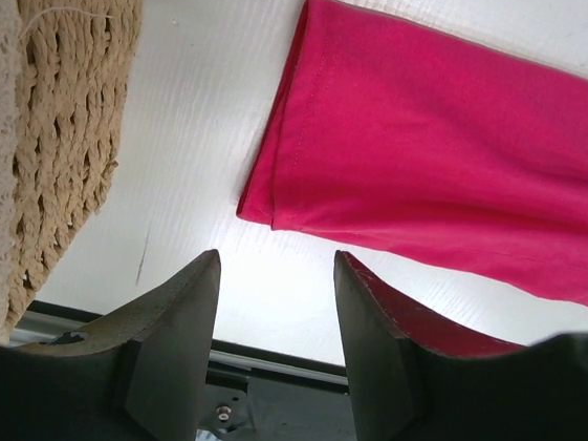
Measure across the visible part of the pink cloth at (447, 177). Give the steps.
True span ≈ 14.9 cm
Edge pixels: (425, 262), (482, 48)
Apparent span = √((482 - 425)² + (262 - 48)²) = 221 px
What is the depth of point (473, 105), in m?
0.236
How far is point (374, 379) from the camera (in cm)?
8.6
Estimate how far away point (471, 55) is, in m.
0.226
